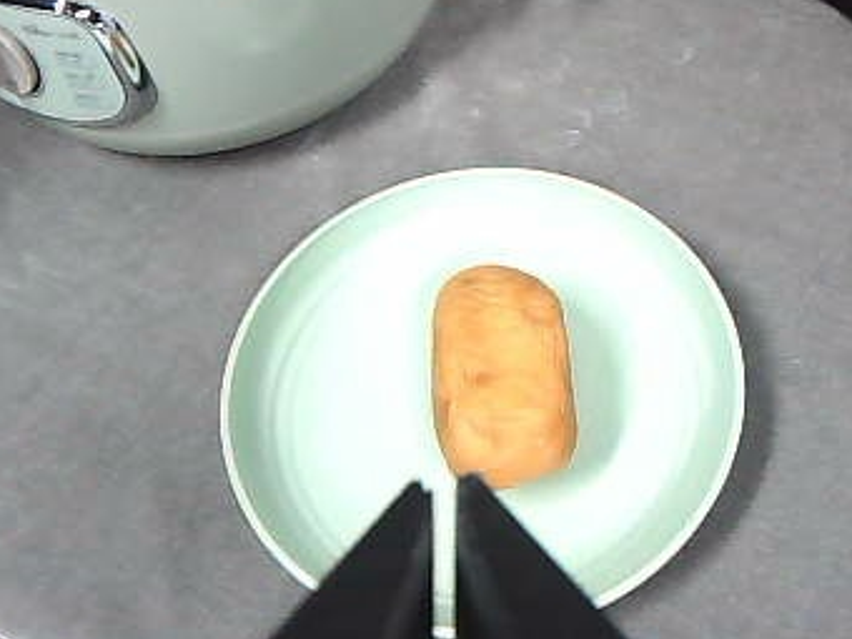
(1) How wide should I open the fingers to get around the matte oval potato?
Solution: 4.9 cm
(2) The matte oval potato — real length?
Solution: 8.7 cm
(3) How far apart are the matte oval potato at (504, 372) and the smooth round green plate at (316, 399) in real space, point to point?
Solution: 9.4 cm
